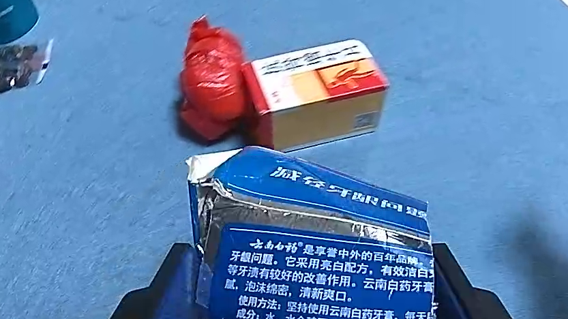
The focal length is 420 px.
(1) Guess the length of the red plastic bag near <213, 89>.
A) 53 mm B) 36 mm C) 113 mm D) 77 mm
Solution: D
(2) What width must the gripper clear to close on the red plastic bag near <213, 89>?
A) 18 mm B) 41 mm C) 27 mm D) 12 mm
Solution: B
(3) If you measured straight from the red plastic bag near <213, 89> to the orange box near <327, 92> with a ruler, what would you get?
A) 26 mm B) 70 mm C) 42 mm
Solution: B
(4) Work out which of the orange box near <327, 92> and the blue packet is closer to the camera.
A) the blue packet B) the orange box
Solution: A
(5) Before I do anything, I need to know how wide the orange box near <327, 92> is.
A) 134 mm B) 83 mm
Solution: B
(6) Let me know the depth of the red plastic bag near <213, 89>.
A) 252 mm B) 505 mm C) 126 mm D) 63 mm
Solution: A
